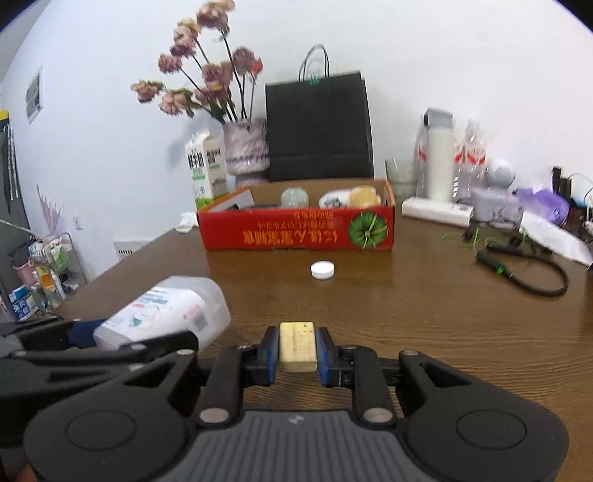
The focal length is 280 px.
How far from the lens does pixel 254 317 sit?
0.290 metres

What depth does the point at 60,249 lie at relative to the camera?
48.75 inches

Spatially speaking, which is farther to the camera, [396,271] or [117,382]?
[396,271]

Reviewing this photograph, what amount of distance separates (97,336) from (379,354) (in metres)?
0.221

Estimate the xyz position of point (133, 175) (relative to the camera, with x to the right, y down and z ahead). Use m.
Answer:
(-0.688, -0.293, 1.016)

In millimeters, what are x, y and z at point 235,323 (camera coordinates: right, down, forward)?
(-65, 87, 284)

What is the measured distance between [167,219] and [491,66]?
4.015 ft

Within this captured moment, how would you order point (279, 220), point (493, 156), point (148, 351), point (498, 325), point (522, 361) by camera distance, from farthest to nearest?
point (493, 156)
point (279, 220)
point (498, 325)
point (522, 361)
point (148, 351)

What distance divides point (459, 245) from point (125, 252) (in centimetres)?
138.7

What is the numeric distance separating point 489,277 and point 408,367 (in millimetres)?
317

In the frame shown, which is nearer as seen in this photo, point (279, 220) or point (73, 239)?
point (279, 220)

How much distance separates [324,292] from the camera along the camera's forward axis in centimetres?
32.2

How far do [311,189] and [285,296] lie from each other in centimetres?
35.3

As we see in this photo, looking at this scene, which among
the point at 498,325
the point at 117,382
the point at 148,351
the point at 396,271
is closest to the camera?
the point at 117,382

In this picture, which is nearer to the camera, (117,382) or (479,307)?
(117,382)

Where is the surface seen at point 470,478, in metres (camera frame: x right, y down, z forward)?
(0.032, 0.041, 0.028)

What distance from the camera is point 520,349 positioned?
18.4cm

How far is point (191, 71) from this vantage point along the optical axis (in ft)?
2.517

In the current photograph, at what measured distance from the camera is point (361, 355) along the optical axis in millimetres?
87

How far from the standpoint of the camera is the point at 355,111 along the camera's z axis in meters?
0.575

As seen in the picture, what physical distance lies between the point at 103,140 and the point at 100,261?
0.730 metres

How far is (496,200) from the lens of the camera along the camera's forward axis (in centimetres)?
45.0

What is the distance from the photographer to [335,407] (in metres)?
0.175
